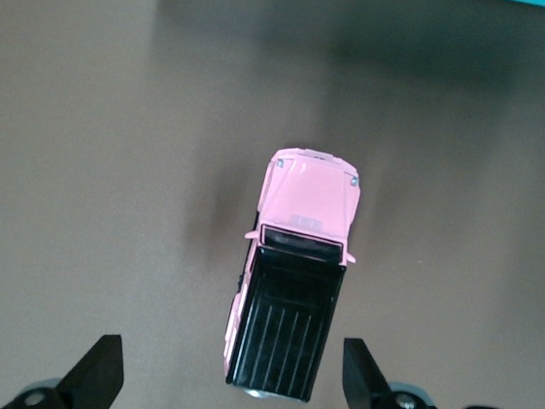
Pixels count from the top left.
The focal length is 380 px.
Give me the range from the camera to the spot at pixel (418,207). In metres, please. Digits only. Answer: 0.222
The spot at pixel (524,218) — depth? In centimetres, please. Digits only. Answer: 22.3
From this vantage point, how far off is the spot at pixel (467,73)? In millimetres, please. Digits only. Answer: 216
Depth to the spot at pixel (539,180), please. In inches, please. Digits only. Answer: 8.7
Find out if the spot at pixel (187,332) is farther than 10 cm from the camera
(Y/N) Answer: Y
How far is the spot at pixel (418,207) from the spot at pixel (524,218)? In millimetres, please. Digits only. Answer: 63
